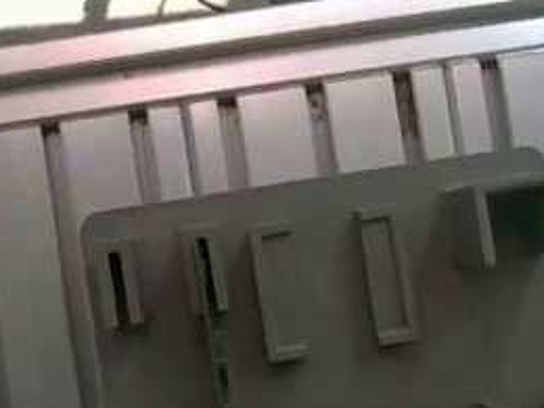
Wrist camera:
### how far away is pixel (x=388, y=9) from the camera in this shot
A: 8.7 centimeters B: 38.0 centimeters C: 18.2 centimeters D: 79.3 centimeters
B

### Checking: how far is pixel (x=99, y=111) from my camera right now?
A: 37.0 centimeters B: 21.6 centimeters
A

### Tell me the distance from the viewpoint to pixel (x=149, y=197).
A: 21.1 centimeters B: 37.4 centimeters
B

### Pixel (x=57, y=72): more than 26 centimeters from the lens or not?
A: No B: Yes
B

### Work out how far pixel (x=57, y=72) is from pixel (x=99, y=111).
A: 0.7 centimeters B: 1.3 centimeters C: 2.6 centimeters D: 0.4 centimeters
C

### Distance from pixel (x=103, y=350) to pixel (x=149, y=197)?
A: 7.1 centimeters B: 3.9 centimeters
A

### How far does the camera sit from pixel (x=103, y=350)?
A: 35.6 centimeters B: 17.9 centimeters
A

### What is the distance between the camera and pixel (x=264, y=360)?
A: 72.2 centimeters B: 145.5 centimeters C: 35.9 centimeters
C

